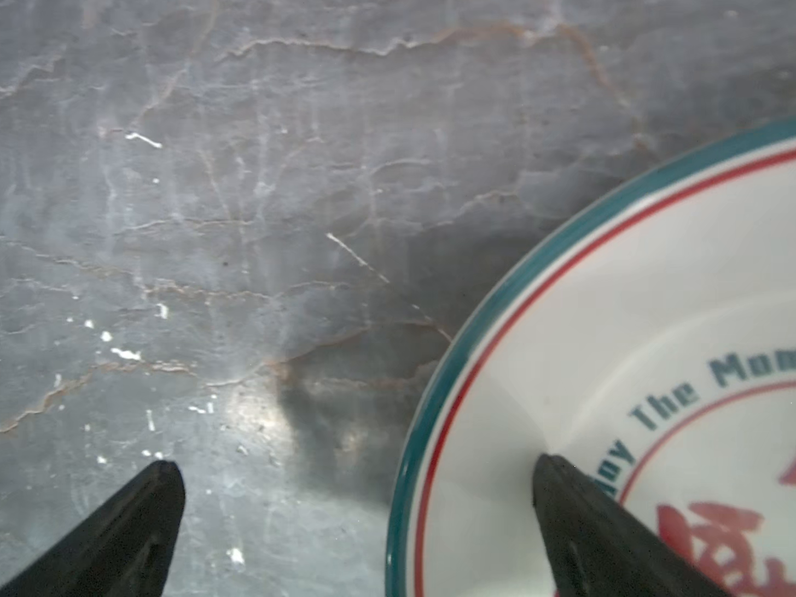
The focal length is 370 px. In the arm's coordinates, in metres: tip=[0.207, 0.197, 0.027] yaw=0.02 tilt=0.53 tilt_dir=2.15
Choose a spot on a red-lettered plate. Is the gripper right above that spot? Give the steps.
Red-lettered plate: pixel (695, 337)
Where the gripper would land: (372, 437)
Error right in the image ≈ 0.079 m
Error up in the image ≈ 0.035 m
Image right, in the arm's axes = (cos(yaw), sin(yaw)) = (cos(0.02), sin(0.02)) = (1.000, 0.020)
Image up, in the arm's axes = (-sin(yaw), cos(yaw)) = (-0.020, 1.000)
Move = error right × image right + error up × image up = 0.079 × (1.000, 0.020) + 0.035 × (-0.020, 1.000) = (0.078, 0.037) m
Goal = tip + move = (0.207, 0.197) + (0.078, 0.037) = (0.285, 0.234) m
Distance to move = √(0.078² + 0.037²) = 0.086 m
Lined up (within 0.02 m)? 0.086 ≥ 0.02, so no
